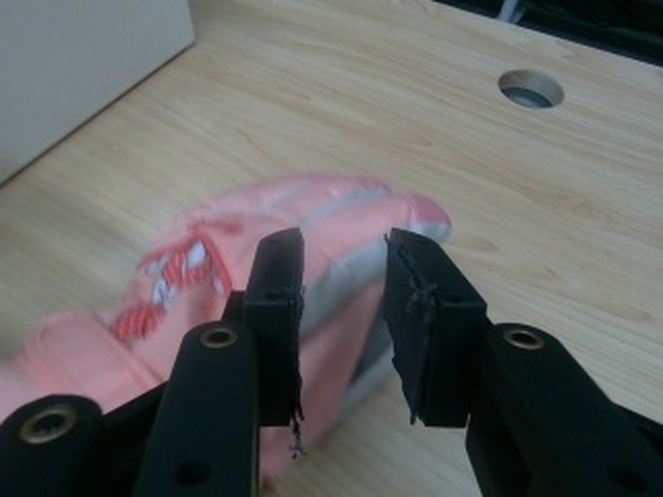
Prompt: I want to know how far the pink glove at (204, 280) is from the camera. Tell me briefly.
Response: 0.140 metres or so.

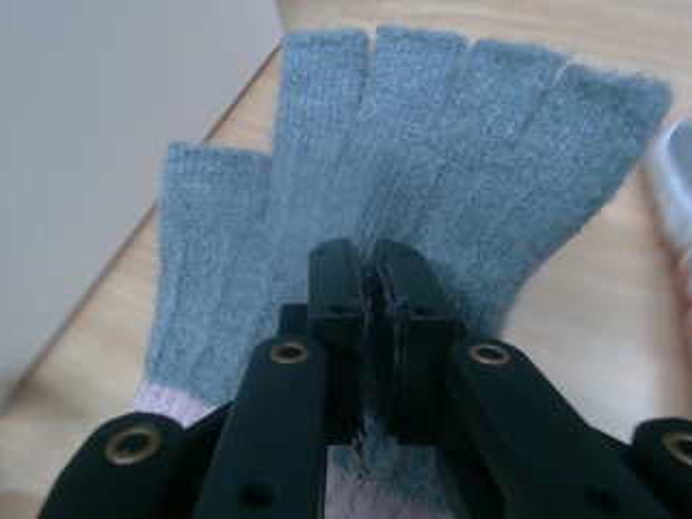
Prompt: I want to know how far the grey knit glove at (420, 163) is from the camera. Tell me briefly.
Response: 0.130 metres or so.

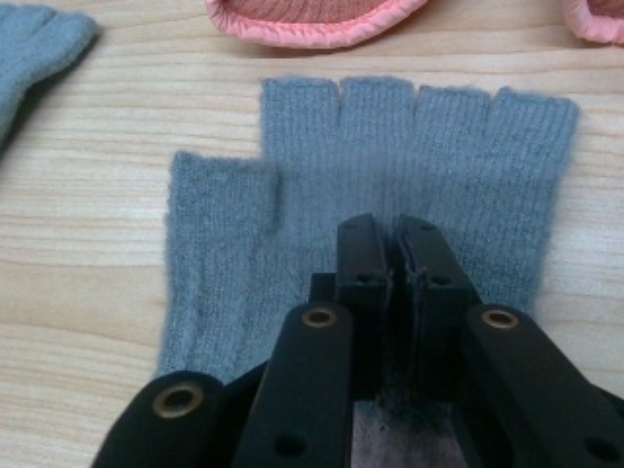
Prompt: I want to know how far point (324, 172) is from the camera. Tell me briefly.
Response: 0.102 metres or so.

